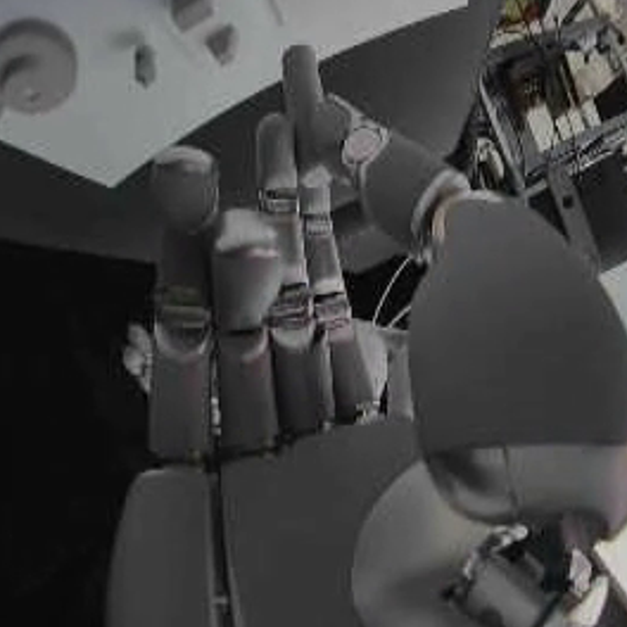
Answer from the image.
Between the surface at 100,191 and the surface at 260,67, the one that lies farther from the camera is the surface at 100,191.
The estimated depth of the surface at 217,136 from the camera is 30.2 centimeters.
The z-distance from the camera to the surface at 521,58 is 78.8 centimeters.
Checking the surface at 388,55 against the surface at 269,32, the farther from the camera turns out to be the surface at 388,55.
As far as I can tell, the surface at 210,127 is 28.2 centimeters from the camera.
